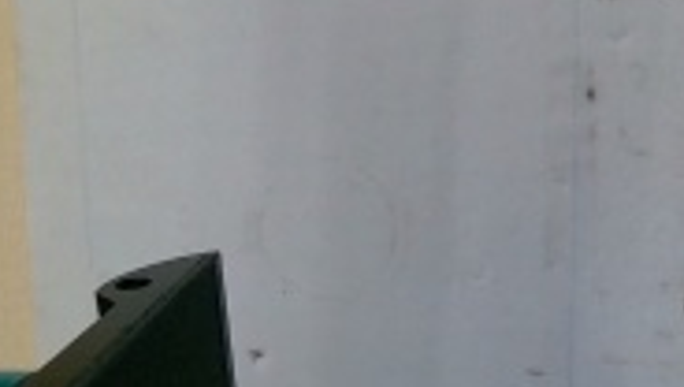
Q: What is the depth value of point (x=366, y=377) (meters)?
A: Point (x=366, y=377) sits about 0.280 m away.
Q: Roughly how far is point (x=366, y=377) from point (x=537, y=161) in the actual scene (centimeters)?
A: Looks like 9.6 cm.
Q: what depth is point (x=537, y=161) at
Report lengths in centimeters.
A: Maybe 25.8 cm.
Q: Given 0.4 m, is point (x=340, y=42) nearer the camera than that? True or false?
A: True
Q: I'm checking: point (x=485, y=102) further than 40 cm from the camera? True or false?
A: False
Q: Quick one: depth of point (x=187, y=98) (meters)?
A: About 0.301 m from the camera.
